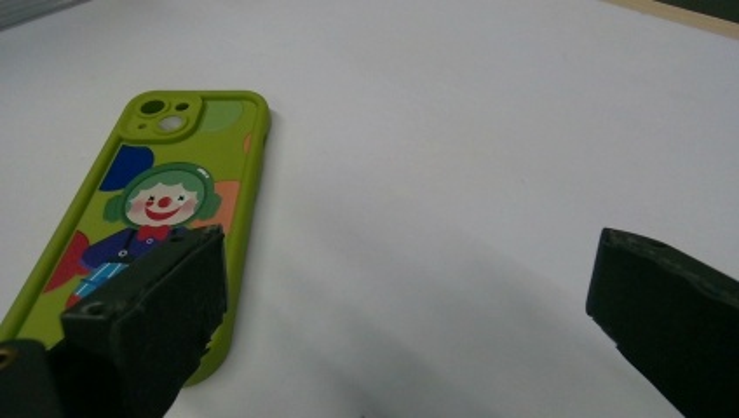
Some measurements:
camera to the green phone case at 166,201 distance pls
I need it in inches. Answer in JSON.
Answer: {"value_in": 6.4}
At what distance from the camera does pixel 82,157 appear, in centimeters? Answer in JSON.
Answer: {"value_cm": 19.3}
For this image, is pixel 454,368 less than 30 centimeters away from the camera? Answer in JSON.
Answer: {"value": true}
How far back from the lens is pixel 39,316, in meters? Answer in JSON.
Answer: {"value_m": 0.132}
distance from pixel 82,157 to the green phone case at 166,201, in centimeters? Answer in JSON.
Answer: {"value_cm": 7.1}
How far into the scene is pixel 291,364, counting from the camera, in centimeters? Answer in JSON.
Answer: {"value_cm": 13.4}
